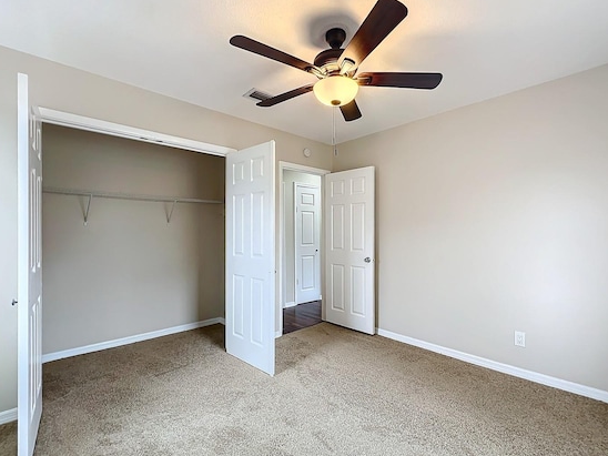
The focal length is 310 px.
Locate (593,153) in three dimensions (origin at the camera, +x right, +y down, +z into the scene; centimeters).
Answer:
(224, -58, 229)

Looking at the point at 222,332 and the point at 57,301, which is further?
the point at 222,332

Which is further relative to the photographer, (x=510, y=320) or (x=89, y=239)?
(x=89, y=239)

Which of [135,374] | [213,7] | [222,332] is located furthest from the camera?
[222,332]

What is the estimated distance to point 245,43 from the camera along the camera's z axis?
158cm

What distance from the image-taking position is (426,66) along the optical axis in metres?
2.32

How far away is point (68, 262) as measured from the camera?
11.0 ft

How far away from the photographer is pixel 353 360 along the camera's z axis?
309cm

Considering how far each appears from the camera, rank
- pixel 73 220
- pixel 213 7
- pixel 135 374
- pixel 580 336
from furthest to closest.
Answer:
pixel 73 220 → pixel 135 374 → pixel 580 336 → pixel 213 7

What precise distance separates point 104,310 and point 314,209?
3475mm

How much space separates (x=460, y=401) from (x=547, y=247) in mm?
1445

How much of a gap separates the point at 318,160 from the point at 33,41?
2.92 m

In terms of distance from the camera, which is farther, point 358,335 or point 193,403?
point 358,335

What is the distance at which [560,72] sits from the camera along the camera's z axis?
235cm

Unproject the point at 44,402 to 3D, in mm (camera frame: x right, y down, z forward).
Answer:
(-1934, 1307, 2457)

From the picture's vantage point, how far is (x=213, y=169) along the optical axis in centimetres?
437

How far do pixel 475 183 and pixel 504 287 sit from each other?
1.02 meters

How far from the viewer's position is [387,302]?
12.3ft

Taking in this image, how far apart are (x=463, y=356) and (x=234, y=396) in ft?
7.25

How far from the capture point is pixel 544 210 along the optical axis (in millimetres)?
2524

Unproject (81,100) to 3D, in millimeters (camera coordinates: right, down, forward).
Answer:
(-1714, -989, 2534)

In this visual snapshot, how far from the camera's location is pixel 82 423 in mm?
2165

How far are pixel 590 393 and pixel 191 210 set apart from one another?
443 cm
